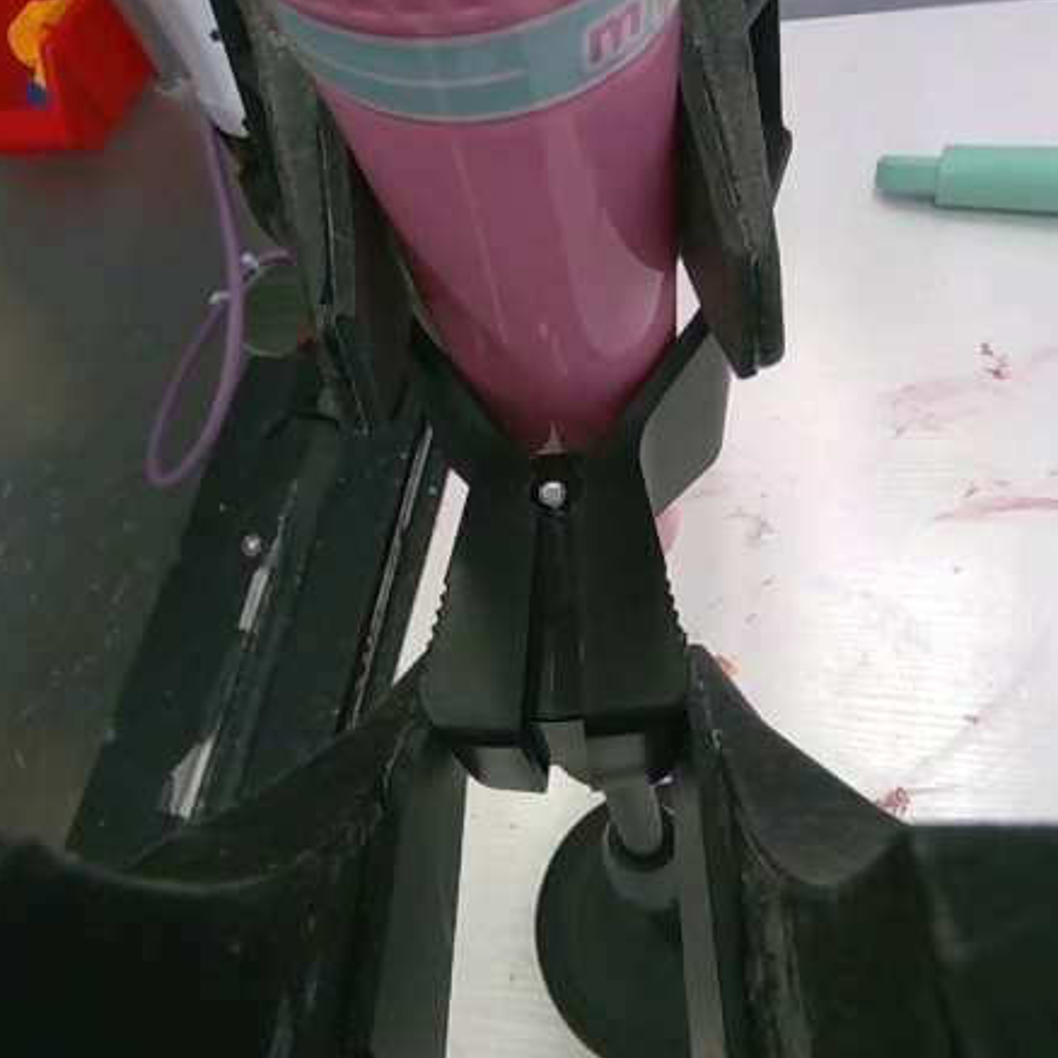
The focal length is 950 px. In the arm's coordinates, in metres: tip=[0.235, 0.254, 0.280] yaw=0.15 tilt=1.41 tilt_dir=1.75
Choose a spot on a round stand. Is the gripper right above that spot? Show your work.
Round stand: pixel (609, 957)
Spot straight below the gripper: (574, 666)
Gap right in the picture ≈ -0.044 m (measured in the arm's xy plane; from this camera angle, the point appears right of the landing spot)
Gap up in the picture ≈ -0.010 m
Picture right, in the arm's axes = (cos(yaw), sin(yaw)) = (cos(0.15), sin(0.15)) = (0.989, 0.149)
Picture up, in the arm's axes = (-sin(yaw), cos(yaw)) = (-0.149, 0.989)
Move = gap right × picture right + gap up × picture up = -0.044 × (0.989, 0.149) + (-0.010) × (-0.149, 0.989) = (-0.042, -0.016) m
Target = tip + move = (0.235, 0.254) + (-0.042, -0.016) = (0.193, 0.238) m
Length of the move = √((-0.042)² + (-0.016)²) = 0.045 m
Lined up (within 0.02 m)? 0.045 ≥ 0.02, so no
